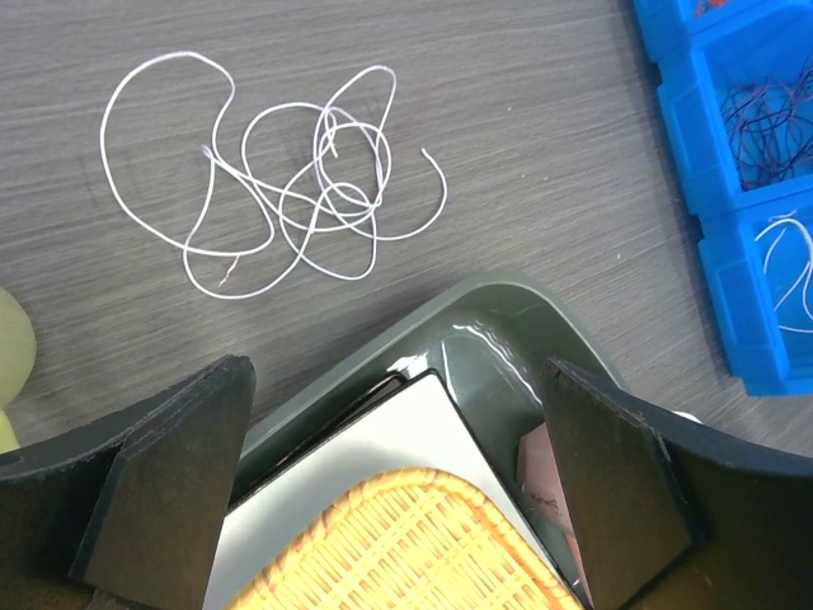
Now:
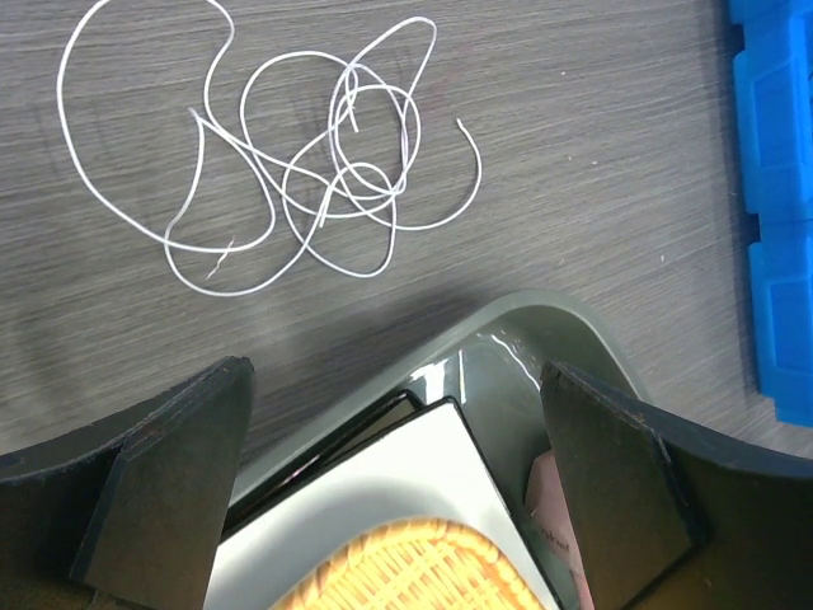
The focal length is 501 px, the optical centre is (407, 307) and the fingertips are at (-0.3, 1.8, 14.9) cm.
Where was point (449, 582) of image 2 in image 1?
[443, 529]
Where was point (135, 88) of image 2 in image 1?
[157, 138]
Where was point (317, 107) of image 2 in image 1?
[304, 145]
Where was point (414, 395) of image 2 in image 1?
[401, 374]
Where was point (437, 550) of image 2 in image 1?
[429, 497]
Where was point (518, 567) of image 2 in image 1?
[505, 512]
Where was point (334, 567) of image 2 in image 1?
[338, 508]
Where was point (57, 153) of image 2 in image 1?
[97, 190]
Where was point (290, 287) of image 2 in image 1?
[289, 291]
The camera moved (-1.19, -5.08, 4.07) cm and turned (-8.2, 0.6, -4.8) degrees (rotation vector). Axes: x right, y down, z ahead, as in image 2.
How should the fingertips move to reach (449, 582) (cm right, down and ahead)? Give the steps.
Same point in image 1: (443, 529)
Lens distortion: small
Corrected for the turn = (443, 529) rotated by (8.2, -0.6, 4.8) degrees = (421, 450)
Shift in y = 450 − 582 = -132 px
Pixels from centre = 450 − 307 = 143 px
Depth = (focal length × move down − pixels from centre × move ahead) ÷ shift = (501 × (-5.08) − 143 × 4.07) ÷ (-132) = (-2545.08 − 582.01) ÷ (-132) = -3127.09 ÷ (-132) = 23.7 cm
Right of the camera ≈ 2.0 cm
Down from the camera ≈ 13.2 cm
Offset = (right, down, depth) − fingertips = (2.0, 13.2, 23.7) − (-0.3, 1.8, 14.9) = (2.3, 11.4, 8.8) cm
Between the fingers? no
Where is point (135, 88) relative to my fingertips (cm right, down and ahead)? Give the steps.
Same point in image 1: (157, 138)
Lens distortion: small
Corrected for the turn = (157, 138) rotated by (8.2, -0.6, 4.8) degrees = (153, 30)
Shift in y = 30 − 88 = -58 px
Pixels from centre = 30 − 307 = -277 px
Depth = (focal length × move down − pixels from centre × move ahead) ÷ shift = (501 × (-5.08) − (-277) × 4.07) ÷ (-58) = (-2545.08 − (-1127.39)) ÷ (-58) = -1417.69 ÷ (-58) = 24.4 cm
Right of the camera ≈ -13.4 cm
Down from the camera ≈ -10.9 cm
Offset = (right, down, depth) − fingertips = (-13.4, -10.9, 24.4) − (-0.3, 1.8, 14.9) = (-13.1, -12.7, 9.5) cm
Between the fingers? no
